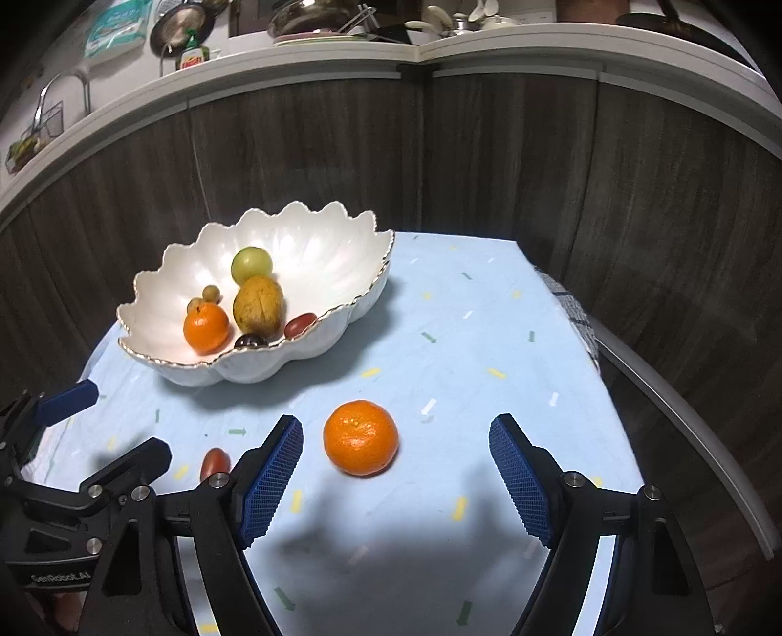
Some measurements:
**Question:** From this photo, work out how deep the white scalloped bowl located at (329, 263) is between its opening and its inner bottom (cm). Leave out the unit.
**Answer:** 6.3

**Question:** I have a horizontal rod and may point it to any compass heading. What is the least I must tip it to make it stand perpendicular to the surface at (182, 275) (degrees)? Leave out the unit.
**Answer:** 30

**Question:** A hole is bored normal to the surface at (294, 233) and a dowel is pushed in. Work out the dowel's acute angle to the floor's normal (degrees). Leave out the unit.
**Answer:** 49

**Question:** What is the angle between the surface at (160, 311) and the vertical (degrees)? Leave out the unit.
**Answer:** 35

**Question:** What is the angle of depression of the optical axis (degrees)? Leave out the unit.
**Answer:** 39

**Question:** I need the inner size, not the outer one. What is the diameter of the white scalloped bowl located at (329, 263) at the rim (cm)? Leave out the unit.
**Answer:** 27.1

